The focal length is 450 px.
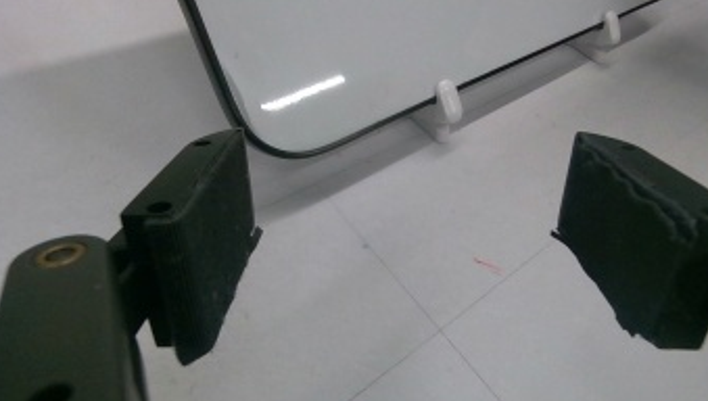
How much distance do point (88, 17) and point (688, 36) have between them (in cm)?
46.6

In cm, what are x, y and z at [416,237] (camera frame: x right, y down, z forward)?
(3.0, 1.7, 21.5)

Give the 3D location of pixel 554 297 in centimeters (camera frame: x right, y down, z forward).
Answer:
(9.2, 4.5, 20.2)

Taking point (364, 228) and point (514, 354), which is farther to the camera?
point (364, 228)

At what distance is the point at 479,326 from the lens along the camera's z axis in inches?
7.49

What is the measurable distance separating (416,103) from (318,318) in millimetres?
118

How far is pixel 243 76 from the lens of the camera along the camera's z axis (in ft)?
0.611

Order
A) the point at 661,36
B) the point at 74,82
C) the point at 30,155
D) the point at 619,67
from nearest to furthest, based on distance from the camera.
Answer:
the point at 30,155 → the point at 74,82 → the point at 619,67 → the point at 661,36

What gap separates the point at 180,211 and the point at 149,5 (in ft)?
0.943

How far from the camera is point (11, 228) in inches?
7.72

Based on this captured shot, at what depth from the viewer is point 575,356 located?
0.186 metres

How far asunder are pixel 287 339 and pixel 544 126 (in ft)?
0.666

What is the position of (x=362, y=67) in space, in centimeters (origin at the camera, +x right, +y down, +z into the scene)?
(0.4, -6.2, 21.4)

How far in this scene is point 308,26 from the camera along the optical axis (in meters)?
0.198

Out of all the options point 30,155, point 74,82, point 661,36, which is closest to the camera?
point 30,155

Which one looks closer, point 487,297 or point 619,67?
point 487,297

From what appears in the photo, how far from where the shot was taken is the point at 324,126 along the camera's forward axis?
0.208m

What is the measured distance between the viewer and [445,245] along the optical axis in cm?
21.4

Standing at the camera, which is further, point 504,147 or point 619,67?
point 619,67

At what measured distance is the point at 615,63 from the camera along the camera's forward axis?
0.335 metres

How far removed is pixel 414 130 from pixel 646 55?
0.230m

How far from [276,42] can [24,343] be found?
15.8 cm

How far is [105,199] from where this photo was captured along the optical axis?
210 millimetres
